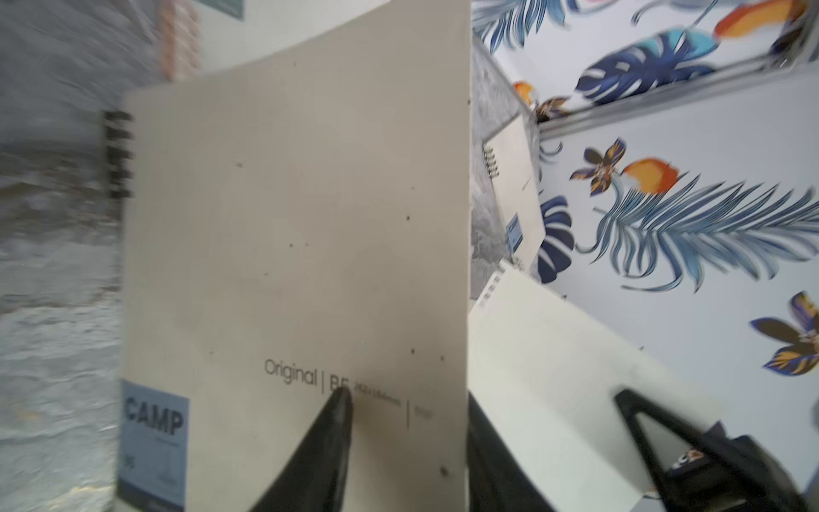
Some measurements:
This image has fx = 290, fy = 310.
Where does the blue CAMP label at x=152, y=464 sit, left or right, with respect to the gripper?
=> Left.
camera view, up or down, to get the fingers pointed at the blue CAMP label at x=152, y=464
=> Down.
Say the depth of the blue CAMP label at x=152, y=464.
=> ~14.4 cm.
